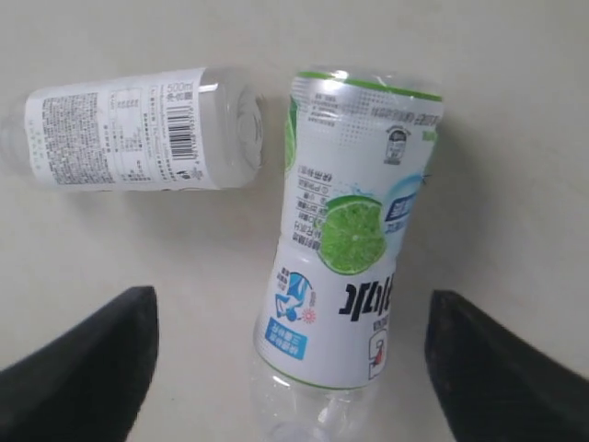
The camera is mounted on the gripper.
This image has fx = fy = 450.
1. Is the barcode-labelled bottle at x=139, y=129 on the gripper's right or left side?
left
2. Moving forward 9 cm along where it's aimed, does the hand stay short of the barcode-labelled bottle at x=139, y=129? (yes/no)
Yes
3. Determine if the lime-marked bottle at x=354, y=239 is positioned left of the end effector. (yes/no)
No
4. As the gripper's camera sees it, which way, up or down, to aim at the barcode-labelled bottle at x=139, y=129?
up
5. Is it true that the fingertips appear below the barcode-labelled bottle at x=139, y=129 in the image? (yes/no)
Yes
